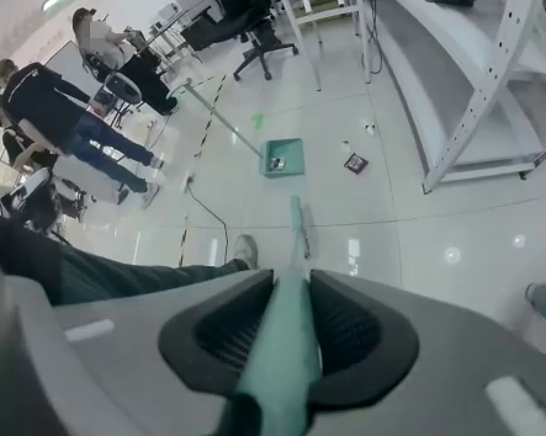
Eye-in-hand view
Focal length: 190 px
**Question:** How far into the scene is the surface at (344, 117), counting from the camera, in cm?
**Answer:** Around 94.9 centimetres.

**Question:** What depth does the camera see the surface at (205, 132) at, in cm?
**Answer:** Around 151.7 centimetres.

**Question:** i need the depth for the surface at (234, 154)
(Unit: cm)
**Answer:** Around 126.7 centimetres.

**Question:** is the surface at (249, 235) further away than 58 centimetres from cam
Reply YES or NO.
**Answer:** YES.

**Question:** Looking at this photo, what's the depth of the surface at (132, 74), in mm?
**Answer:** Around 1429 millimetres.

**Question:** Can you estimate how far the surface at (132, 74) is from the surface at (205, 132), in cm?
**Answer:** Around 123.7 centimetres.

